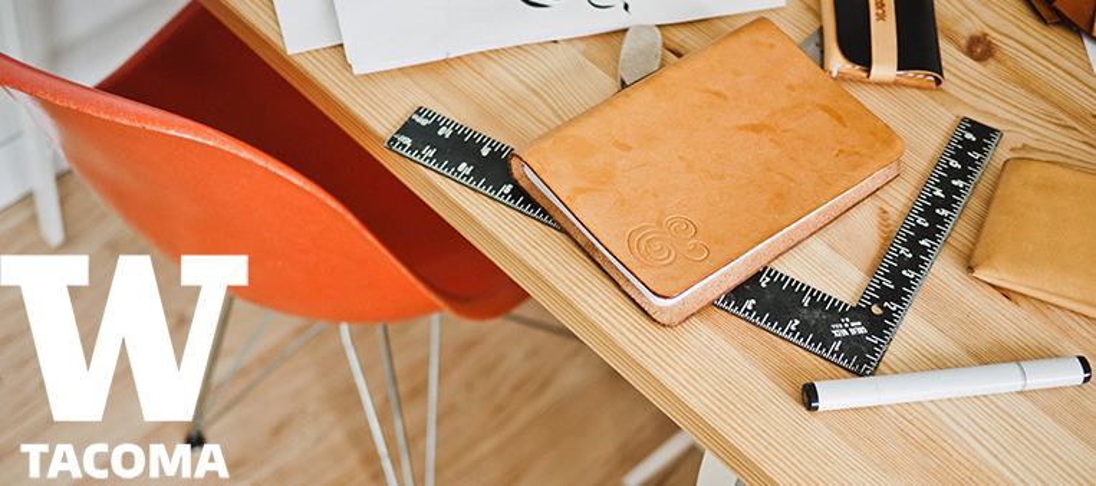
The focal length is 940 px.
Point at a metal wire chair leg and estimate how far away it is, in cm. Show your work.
Pixel: (207, 378)
Edge pixels: (191, 446), (229, 294)
Size in the image = √((229 - 191)² + (446 - 294)²) = 157 px
Real size ≈ 16.1 cm
Distance from the camera = focal length × real size / size in the image = 940 × 16.1 / 157 = 96.4 cm
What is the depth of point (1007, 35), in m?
0.660
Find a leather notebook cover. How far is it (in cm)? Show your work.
Pixel: (708, 168)
Edge pixels: (556, 220), (875, 117)
Size in the image = √((875 - 556)² + (220 - 117)²) = 335 px
Real size ≈ 18.9 cm
Distance from the camera = focal length × real size / size in the image = 940 × 18.9 / 335 = 53.0 cm
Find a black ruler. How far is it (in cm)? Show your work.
Pixel: (769, 283)
Edge pixels: (385, 145), (928, 271)
Size in the image = √((928 - 385)² + (271 - 145)²) = 557 px
Real size ≈ 32.4 cm
Distance from the camera = focal length × real size / size in the image = 940 × 32.4 / 557 = 54.7 cm
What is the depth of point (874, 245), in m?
0.554
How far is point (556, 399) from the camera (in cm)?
104.9
